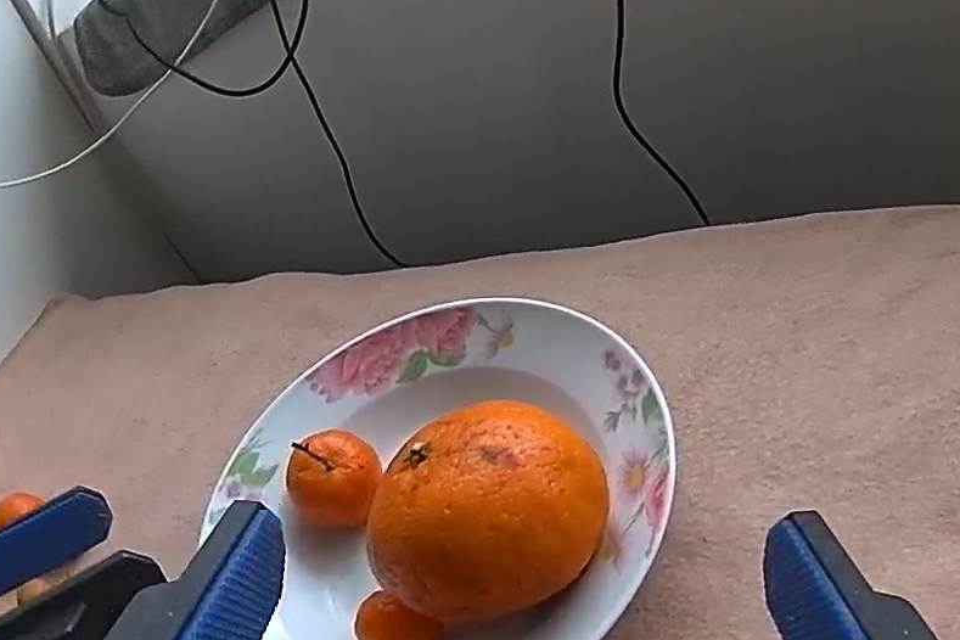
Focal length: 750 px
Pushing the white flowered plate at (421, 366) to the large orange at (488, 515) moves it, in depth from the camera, closer
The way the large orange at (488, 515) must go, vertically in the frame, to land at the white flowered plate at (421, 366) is up.
